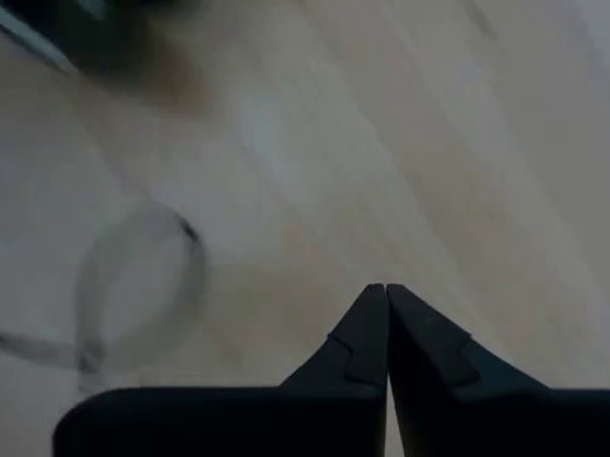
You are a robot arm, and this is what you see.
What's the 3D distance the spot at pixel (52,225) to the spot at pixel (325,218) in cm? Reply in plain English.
A straight line from the spot at pixel (52,225) to the spot at pixel (325,218) would be 9.6 cm long.
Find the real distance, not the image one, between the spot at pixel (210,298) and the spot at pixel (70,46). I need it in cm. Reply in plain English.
Going straight from the spot at pixel (210,298) to the spot at pixel (70,46) covers 10.2 cm.
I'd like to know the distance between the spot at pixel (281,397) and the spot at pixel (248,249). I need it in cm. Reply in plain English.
The direct distance between the spot at pixel (281,397) and the spot at pixel (248,249) works out to 11.5 cm.
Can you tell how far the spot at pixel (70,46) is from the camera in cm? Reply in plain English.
The camera is separated from the spot at pixel (70,46) by 15.3 cm.
